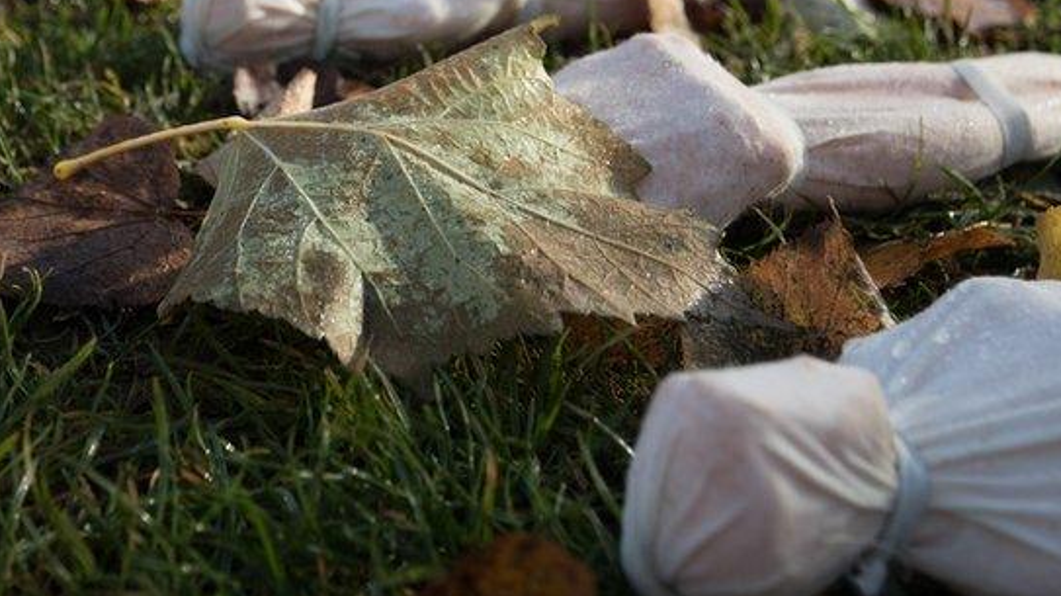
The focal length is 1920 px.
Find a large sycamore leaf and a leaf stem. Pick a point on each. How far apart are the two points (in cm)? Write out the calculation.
Large sycamore leaf: at (442, 217), depth ≈ 53.4 cm
Leaf stem: at (149, 141), depth ≈ 58.3 cm
Gap in the image plane ≈ 9.3 cm
Depth gap = 58.3 - 53.4 = 4.9 cm
Straight-line distance = √(gap in the image plane² + depth gap²) = √(9.3² + 4.9²) = 10.5 cm
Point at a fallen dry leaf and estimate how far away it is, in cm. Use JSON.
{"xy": [92, 227], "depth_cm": 58.9}
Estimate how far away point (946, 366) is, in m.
0.477
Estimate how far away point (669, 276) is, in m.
0.529
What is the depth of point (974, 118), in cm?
63.7
